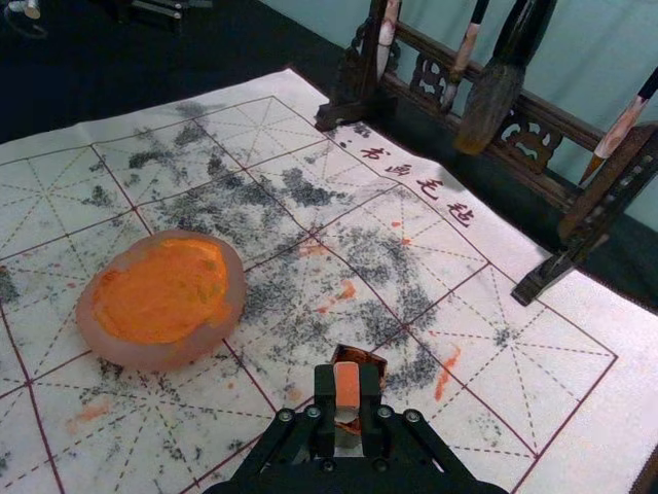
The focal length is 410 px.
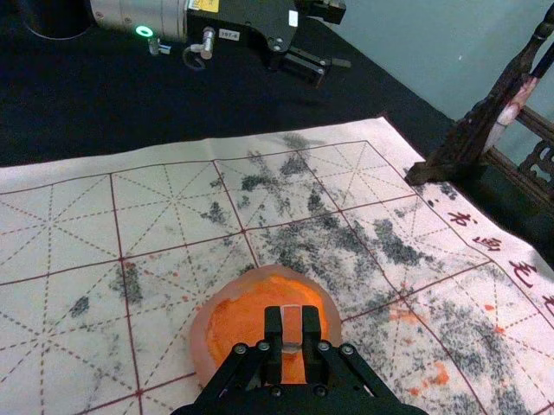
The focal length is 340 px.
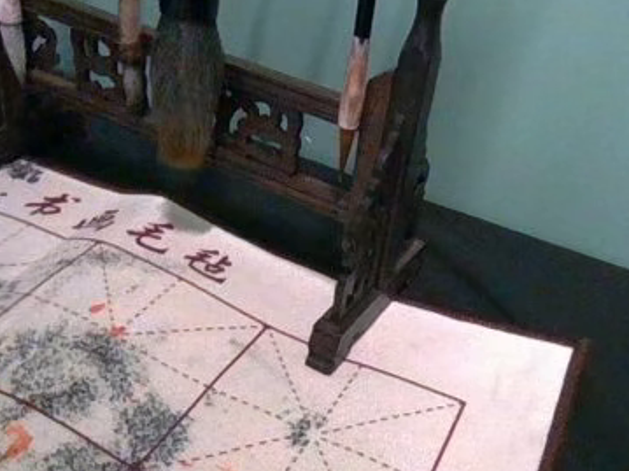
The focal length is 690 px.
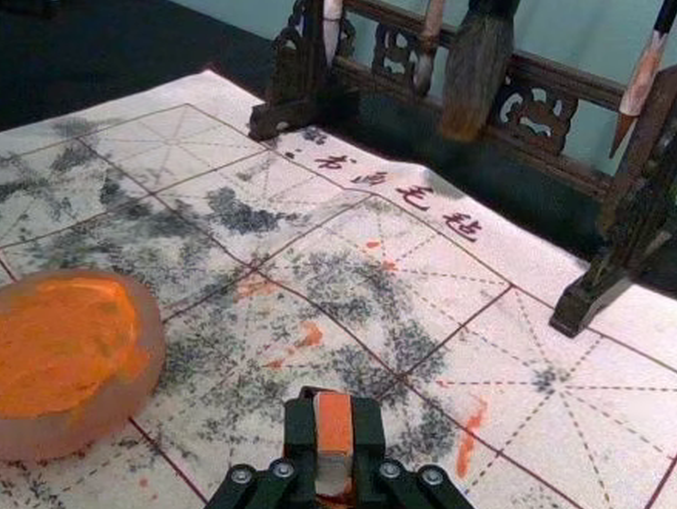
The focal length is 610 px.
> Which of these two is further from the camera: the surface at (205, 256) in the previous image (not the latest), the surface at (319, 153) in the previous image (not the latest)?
The surface at (319, 153) in the previous image (not the latest).
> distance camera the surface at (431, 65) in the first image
13.4 inches.
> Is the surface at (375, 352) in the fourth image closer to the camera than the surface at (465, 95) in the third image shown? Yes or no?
Yes.
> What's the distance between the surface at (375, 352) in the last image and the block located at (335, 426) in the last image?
5.2 inches.
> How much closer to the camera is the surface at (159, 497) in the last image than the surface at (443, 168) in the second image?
5.8 inches.
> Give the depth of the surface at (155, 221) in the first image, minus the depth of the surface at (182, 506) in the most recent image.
3.5 inches.
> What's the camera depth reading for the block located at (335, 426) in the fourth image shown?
5.9 inches.
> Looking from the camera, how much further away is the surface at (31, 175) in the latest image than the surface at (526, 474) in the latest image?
5.5 inches.
